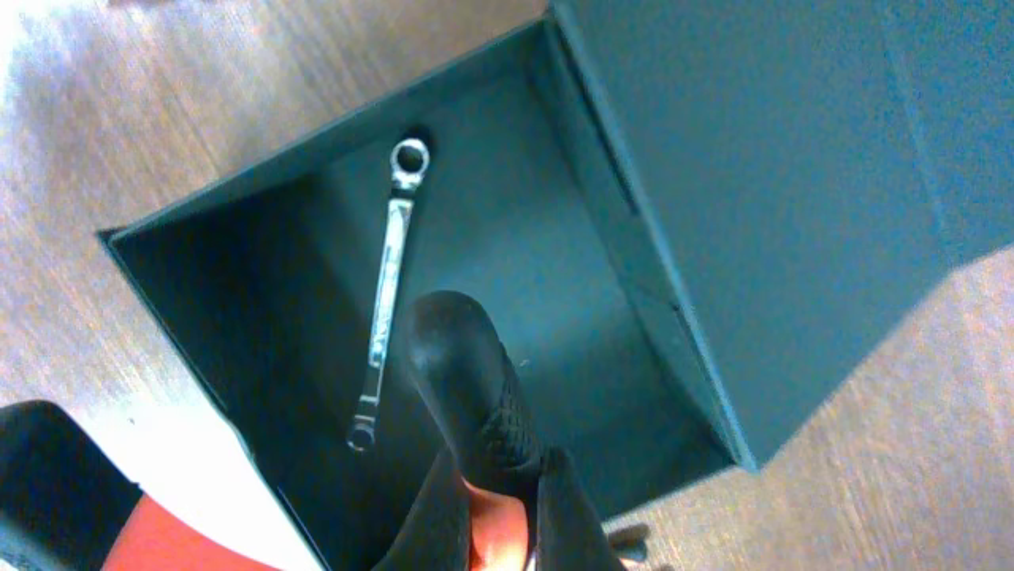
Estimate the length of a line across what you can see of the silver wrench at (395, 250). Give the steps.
Physical size: about 17.1 cm
Edges: (365, 451), (412, 139)
Size in the image = sqrt((412 - 365)^2 + (451 - 139)^2) = 316 px
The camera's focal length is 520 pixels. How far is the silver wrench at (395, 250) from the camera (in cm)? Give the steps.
Depth = focal length * physical size / size in the image = 520 * 17.1 / 316 = 28.1 cm
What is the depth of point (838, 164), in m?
0.240
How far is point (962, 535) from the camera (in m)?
0.321
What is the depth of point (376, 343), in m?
0.273
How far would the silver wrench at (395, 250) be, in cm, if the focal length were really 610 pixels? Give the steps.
Depth = focal length * physical size / size in the image = 610 * 17.1 / 316 = 33.0 cm
